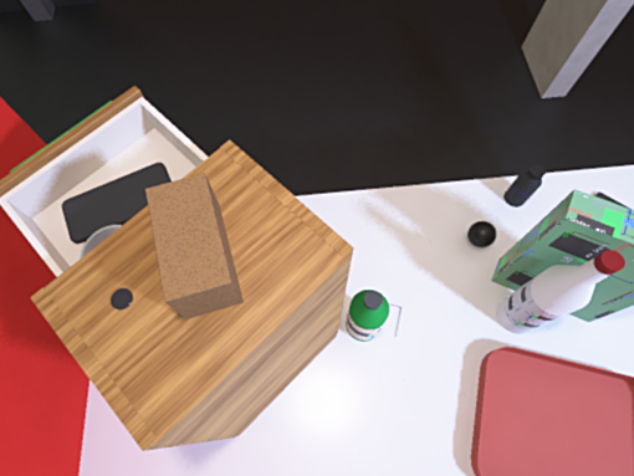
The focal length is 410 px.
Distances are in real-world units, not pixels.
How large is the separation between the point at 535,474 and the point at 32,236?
86.7 centimetres

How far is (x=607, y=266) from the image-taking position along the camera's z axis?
1.872ft

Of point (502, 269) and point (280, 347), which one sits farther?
point (502, 269)

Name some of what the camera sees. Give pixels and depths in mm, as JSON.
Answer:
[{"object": "box", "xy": [594, 233], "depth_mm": 619}, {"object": "ball", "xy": [481, 234], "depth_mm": 866}, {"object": "bottle", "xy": [367, 315], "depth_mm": 695}]

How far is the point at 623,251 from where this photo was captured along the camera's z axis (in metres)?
0.625

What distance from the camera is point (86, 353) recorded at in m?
0.392

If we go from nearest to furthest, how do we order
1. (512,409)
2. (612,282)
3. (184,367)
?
(184,367) → (612,282) → (512,409)

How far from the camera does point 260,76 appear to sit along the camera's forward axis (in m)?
2.321

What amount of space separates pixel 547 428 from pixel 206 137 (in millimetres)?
1920

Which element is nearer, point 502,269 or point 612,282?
point 612,282

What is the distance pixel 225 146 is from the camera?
1.623ft

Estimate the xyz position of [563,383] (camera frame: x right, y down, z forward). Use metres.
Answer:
(0.461, 0.273, 0.790)

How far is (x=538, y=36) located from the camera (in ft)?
7.249

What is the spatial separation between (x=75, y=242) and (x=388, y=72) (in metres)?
2.129

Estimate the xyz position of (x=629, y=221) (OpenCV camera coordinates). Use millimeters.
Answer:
(446, -22, 617)

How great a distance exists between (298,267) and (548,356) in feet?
1.959

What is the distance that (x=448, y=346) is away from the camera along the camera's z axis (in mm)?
822

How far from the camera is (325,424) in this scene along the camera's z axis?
29.99 inches
